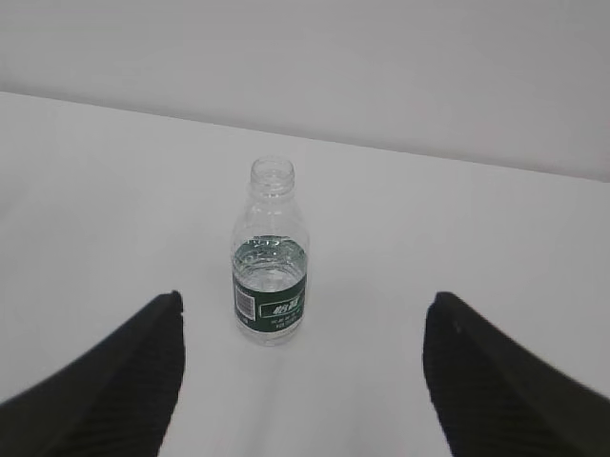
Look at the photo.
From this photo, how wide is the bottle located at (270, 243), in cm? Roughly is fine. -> 6
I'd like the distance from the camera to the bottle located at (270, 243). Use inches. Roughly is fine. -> 13
